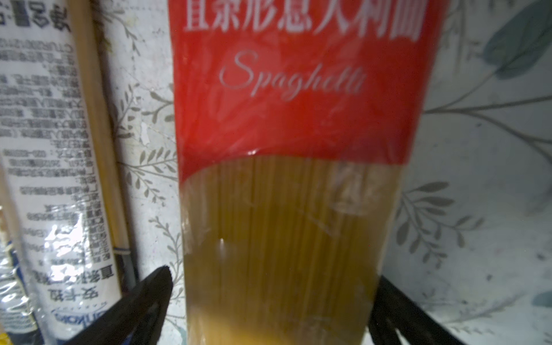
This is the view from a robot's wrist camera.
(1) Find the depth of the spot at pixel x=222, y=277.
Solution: Close to 69 millimeters.
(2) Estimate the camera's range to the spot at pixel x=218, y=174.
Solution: The depth is 61 millimeters.
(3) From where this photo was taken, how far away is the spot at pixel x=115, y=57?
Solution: I'd say 91 millimeters.
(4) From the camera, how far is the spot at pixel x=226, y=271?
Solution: I'd estimate 68 millimeters.
